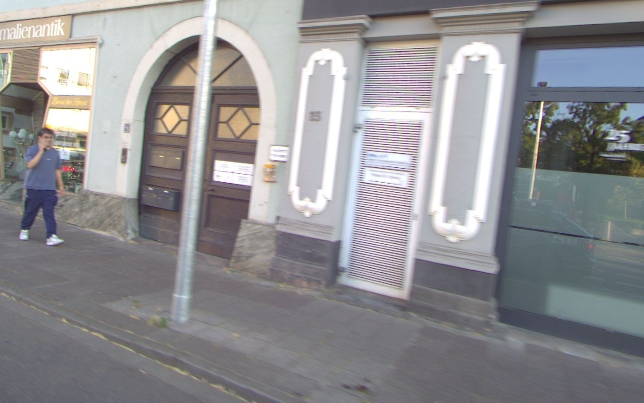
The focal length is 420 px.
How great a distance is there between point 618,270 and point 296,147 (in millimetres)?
3685

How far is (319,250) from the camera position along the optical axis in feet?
17.1

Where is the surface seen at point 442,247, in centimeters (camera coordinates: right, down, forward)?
(131, 49, 470)

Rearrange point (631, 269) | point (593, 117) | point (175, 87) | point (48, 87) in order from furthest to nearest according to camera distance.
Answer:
point (48, 87)
point (593, 117)
point (175, 87)
point (631, 269)

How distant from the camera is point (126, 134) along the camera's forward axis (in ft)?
23.0

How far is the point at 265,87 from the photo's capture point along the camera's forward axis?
5818 mm

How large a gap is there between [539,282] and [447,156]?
63.5 inches

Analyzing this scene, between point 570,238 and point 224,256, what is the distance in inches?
176

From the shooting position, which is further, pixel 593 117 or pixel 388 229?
pixel 593 117

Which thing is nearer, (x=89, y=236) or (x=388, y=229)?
(x=388, y=229)

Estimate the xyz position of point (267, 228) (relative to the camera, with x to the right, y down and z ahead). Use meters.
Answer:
(-0.73, 0.35, 5.62)

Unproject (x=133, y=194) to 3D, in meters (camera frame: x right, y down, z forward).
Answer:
(-3.29, -0.11, 7.17)

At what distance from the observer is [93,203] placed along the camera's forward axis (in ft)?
23.8

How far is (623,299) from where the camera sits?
4339 millimetres

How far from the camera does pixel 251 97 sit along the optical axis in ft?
20.2

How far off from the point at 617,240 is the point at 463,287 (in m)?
1.53

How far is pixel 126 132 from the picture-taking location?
7.01 m

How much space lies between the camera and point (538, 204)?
183 inches

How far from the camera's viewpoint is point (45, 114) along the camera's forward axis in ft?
26.2

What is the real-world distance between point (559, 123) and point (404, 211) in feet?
6.34

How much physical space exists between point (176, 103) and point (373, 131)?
351 cm

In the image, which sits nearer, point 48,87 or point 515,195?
point 515,195

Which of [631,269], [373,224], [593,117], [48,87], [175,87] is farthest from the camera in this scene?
[48,87]
